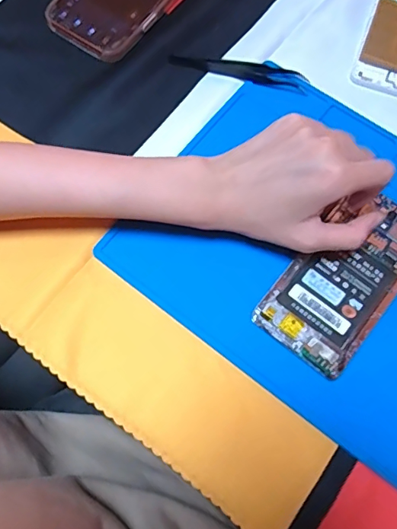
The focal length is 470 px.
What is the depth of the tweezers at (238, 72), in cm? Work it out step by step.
Opposite edges: (170, 63), (307, 80)
Real size across the line of sight ≈ 11.6 cm
Size in the image = √((307 - 170)² + (80 - 63)²) = 138 px
Depth = focal length · real size / size in the image = 470 · 11.6 / 138 = 39.5 cm
